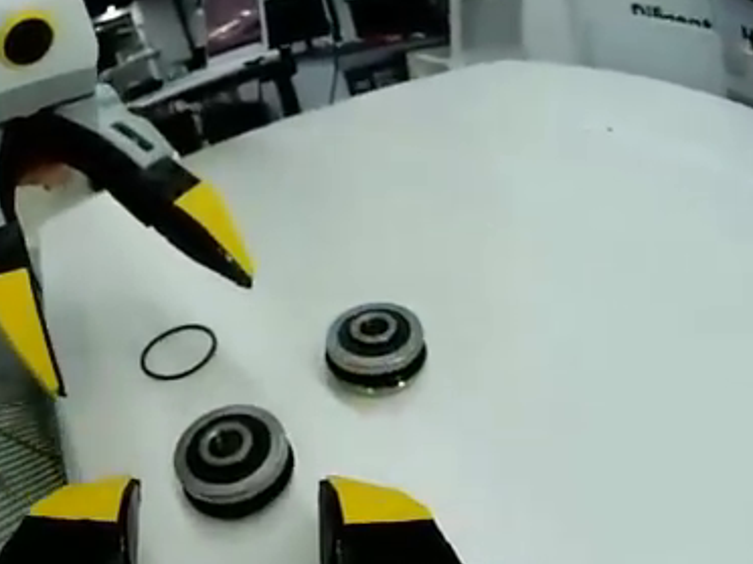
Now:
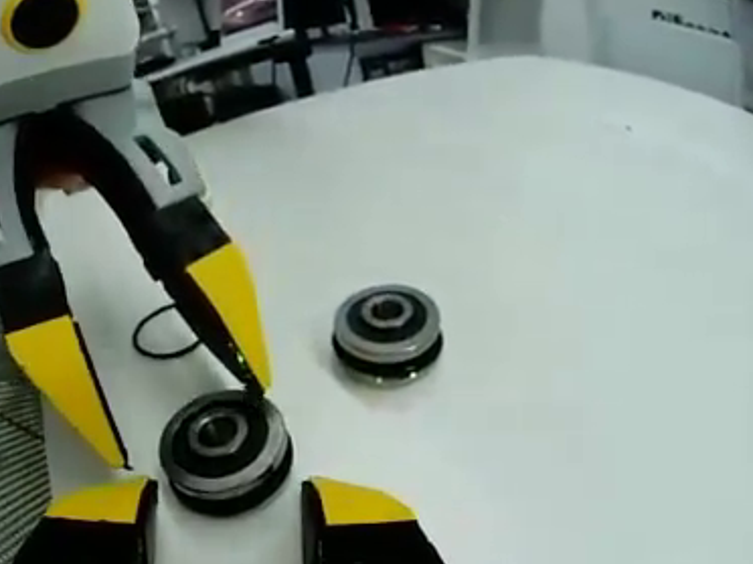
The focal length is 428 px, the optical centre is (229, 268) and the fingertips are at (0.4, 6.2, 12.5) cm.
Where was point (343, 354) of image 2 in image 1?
[335, 369]
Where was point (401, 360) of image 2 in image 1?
[389, 371]
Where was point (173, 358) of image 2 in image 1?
[179, 378]
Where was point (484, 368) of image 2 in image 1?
[467, 375]
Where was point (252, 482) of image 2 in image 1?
[257, 487]
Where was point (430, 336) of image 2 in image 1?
[414, 348]
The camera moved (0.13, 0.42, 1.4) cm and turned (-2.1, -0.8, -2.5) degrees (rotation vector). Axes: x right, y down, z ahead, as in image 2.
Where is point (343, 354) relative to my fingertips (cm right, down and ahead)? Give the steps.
Match in image 1: (335, 369)
Lens distortion: small
With the camera's turn undone = (335, 369) rotated by (2.1, 0.8, 2.5) degrees = (336, 358)
Parallax in x = 336 - 343 = -7 px, too small to triangulate
Depth ~ 15.6 cm
Right of the camera ~ 4.3 cm
Down from the camera ~ 3.3 cm
Offset = (right, down, depth) - fingertips = (4.3, 3.3, 15.6) - (0.4, 6.2, 12.5) = (3.9, -2.9, 3.1) cm
Between the fingers? no
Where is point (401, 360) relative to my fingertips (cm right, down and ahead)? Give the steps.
Match in image 1: (389, 371)
Lens distortion: too large to triangulate
Depth ~ 14.1 cm
Right of the camera ~ 6.1 cm
Down from the camera ~ 3.3 cm
Offset = (right, down, depth) - fingertips = (6.1, 3.3, 14.1) - (0.4, 6.2, 12.5) = (5.7, -2.9, 1.6) cm
Between the fingers? no
